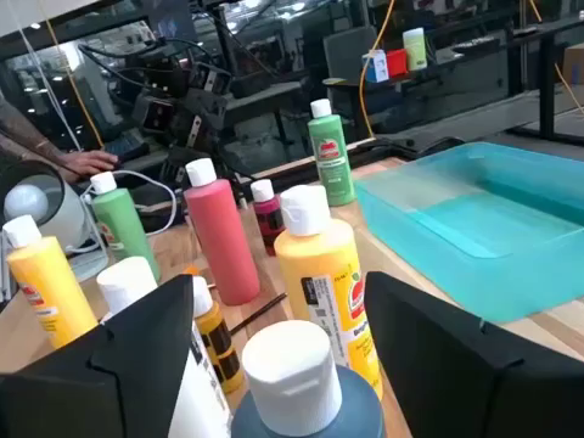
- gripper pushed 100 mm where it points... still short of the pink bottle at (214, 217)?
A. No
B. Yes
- B.
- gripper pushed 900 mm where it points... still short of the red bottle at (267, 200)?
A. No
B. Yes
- A.
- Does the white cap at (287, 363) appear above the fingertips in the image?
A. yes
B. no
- B.
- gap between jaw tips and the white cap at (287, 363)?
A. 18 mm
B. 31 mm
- B.
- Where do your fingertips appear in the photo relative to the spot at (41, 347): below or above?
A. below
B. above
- B.
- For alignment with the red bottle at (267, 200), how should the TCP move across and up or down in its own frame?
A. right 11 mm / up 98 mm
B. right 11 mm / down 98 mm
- B.
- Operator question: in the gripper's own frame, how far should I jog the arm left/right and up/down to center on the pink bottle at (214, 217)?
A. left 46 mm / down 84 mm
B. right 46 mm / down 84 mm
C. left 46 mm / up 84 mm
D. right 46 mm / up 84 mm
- A.
